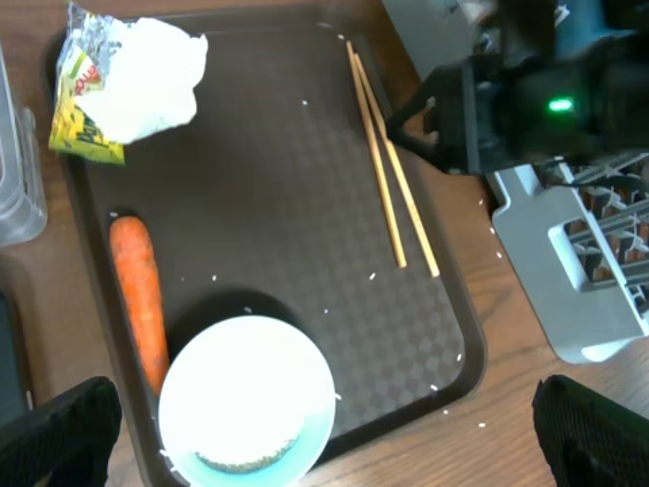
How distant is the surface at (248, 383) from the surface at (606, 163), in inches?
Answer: around 17.3 in
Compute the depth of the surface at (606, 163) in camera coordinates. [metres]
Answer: around 0.475 m
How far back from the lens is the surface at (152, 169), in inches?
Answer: around 14.6 in
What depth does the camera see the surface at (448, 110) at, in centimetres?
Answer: around 25.8 cm
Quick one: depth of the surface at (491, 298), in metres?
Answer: around 0.432 m
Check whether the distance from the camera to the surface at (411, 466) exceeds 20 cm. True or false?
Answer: true
